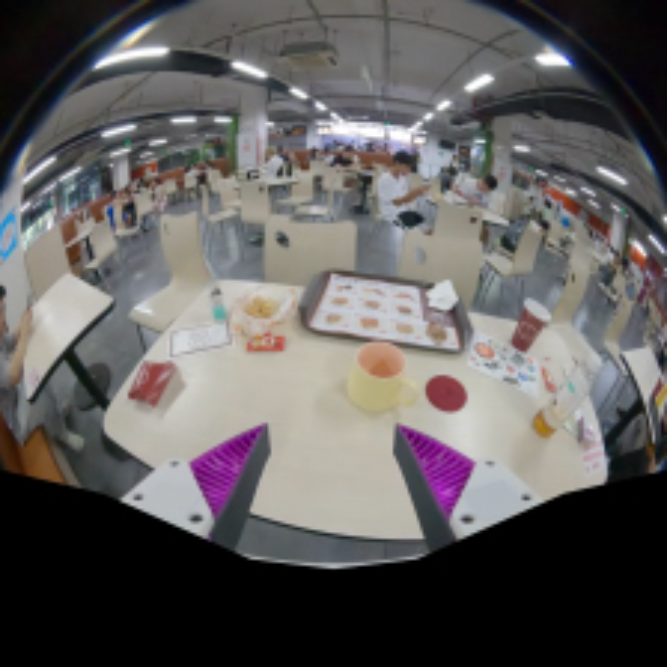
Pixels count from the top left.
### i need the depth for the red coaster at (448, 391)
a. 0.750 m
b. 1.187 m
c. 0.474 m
c. 0.474 m

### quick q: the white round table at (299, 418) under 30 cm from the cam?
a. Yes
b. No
b. No

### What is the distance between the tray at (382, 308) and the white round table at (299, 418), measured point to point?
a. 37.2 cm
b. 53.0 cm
a. 37.2 cm

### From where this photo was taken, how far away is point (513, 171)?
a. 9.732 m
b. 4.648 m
b. 4.648 m

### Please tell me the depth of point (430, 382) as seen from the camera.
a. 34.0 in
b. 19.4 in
b. 19.4 in

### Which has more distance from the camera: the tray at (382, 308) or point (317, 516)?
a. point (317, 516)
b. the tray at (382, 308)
b. the tray at (382, 308)

